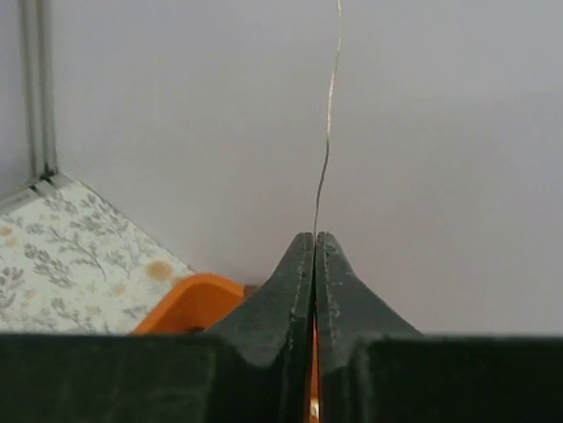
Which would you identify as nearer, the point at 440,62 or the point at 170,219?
the point at 440,62

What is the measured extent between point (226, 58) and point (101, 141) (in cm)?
32.0

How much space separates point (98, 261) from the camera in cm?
80.1

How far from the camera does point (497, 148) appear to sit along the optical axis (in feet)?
1.48

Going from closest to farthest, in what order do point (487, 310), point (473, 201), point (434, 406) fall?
point (434, 406) < point (473, 201) < point (487, 310)

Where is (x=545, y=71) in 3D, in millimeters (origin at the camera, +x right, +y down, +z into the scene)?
(216, -115, 396)

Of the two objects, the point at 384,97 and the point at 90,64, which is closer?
the point at 384,97

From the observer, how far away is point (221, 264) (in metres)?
0.78

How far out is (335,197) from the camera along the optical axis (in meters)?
0.59

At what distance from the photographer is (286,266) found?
0.11 m

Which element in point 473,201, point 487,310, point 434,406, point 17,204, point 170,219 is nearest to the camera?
point 434,406

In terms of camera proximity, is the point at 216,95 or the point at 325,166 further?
the point at 216,95

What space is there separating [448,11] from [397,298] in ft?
1.09

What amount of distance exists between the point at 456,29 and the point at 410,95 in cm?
7.6

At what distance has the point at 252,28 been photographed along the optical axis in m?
0.54

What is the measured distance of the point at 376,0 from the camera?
17.69 inches

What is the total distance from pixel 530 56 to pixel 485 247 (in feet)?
0.64

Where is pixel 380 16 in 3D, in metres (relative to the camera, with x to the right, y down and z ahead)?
(0.091, -0.180, 0.455)

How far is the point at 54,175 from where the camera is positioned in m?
0.93

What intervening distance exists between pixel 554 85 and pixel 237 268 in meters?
0.50

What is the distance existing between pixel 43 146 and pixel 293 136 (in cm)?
51.8

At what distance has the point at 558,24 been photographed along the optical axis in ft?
1.23

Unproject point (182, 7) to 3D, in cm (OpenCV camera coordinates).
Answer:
(-11.4, -23.6, 58.6)
